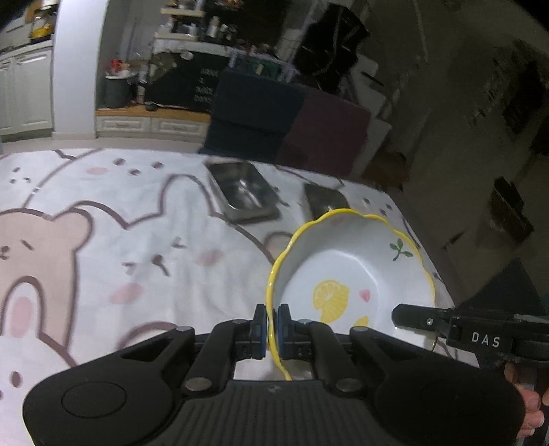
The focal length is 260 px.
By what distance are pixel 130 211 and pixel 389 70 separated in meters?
2.35

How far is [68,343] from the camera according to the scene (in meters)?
0.23

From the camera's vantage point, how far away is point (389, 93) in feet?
6.10

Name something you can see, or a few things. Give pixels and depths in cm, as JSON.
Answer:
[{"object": "bear-pattern cloth", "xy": [103, 240], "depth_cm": 33.3}]

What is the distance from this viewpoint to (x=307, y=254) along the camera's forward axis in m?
0.19

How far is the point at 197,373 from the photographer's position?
65 millimetres

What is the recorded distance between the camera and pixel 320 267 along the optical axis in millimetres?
193

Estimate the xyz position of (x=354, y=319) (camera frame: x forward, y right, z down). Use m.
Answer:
(0.189, 0.063, 0.053)

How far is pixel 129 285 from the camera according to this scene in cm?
30.7

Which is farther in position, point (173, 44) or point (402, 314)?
point (173, 44)

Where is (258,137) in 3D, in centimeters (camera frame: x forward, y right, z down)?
(116.6, -7.8, -55.3)

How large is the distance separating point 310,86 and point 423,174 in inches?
70.47

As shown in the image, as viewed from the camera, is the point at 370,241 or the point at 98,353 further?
the point at 98,353

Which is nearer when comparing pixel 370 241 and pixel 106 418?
pixel 106 418

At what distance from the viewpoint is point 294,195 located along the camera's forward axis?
1.854 ft

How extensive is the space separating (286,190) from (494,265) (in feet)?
7.64

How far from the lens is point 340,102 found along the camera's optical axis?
1.71m

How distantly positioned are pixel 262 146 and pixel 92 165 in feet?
3.02
